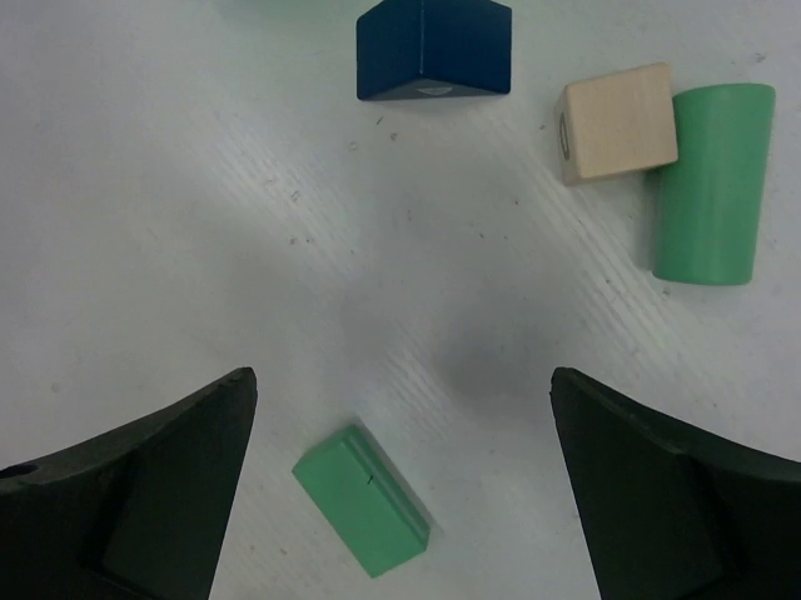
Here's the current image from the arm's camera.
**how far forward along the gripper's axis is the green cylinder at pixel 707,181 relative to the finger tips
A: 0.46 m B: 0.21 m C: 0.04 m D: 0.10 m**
C

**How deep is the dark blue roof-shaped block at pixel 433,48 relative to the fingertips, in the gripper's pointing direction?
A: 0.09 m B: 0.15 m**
A

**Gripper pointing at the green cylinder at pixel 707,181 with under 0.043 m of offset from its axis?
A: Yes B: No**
B

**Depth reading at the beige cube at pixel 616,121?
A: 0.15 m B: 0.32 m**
A

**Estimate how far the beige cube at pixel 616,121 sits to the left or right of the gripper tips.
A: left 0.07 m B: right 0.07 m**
B

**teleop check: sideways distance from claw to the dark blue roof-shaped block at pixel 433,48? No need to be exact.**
right 0.01 m

